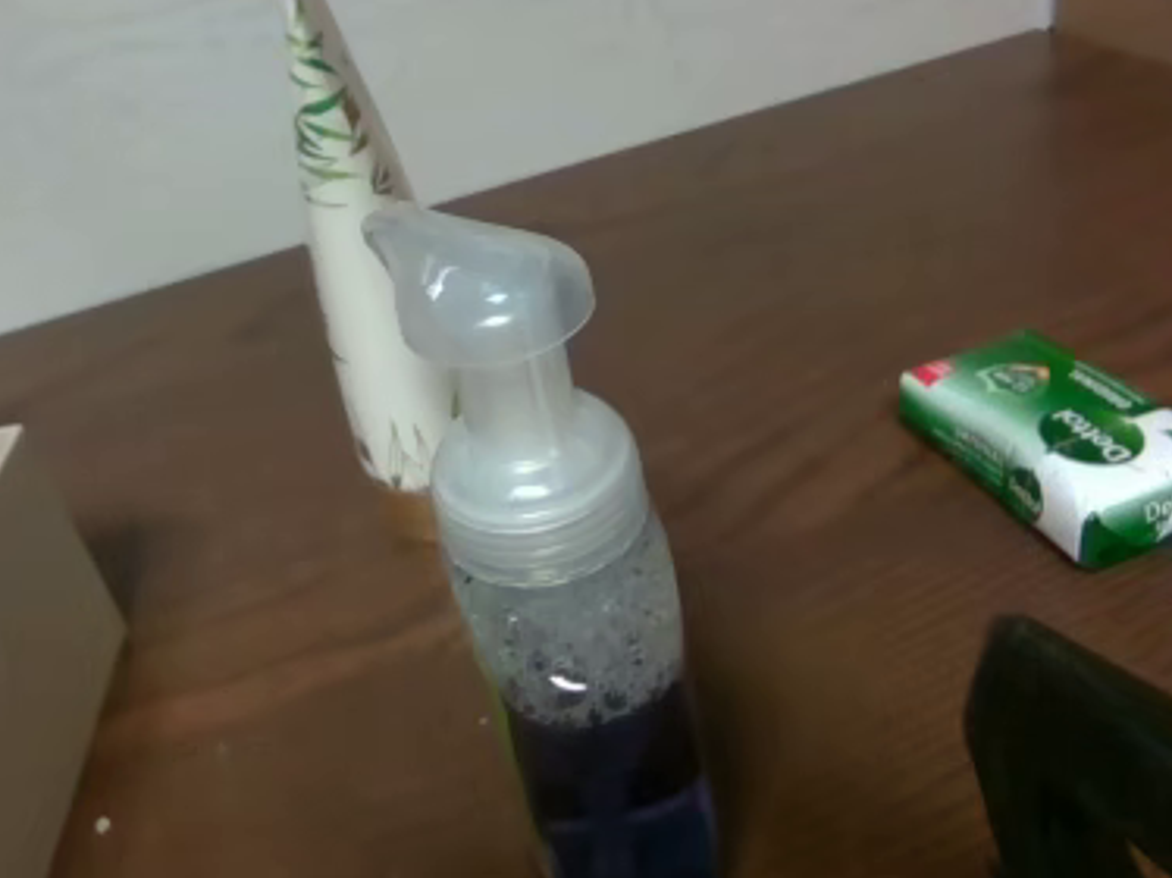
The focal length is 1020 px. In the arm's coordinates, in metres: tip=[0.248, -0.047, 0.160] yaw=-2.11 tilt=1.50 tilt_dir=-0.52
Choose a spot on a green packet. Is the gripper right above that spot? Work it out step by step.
Green packet: pixel (1095, 462)
Where the gripper would land: below the image
Error right in the image ≈ 0.152 m
Error up in the image ≈ 0.176 m
Image right, in the arm's axes = (cos(yaw), sin(yaw)) = (cos(-2.11), sin(-2.11)) = (-0.513, -0.858)
Image up, in the arm's axes = (-sin(yaw), cos(yaw)) = (0.858, -0.513)
Move = error right × image right + error up × image up = 0.152 × (-0.513, -0.858) + 0.176 × (0.858, -0.513) = (0.073, -0.221) m
New position = tip + move = (0.248, -0.047) + (0.073, -0.221) = (0.321, -0.268) m
Length of the move = √(0.073² + (-0.221)²) = 0.233 m
Lined up (within 0.02 m)? 0.233 ≥ 0.02, so no
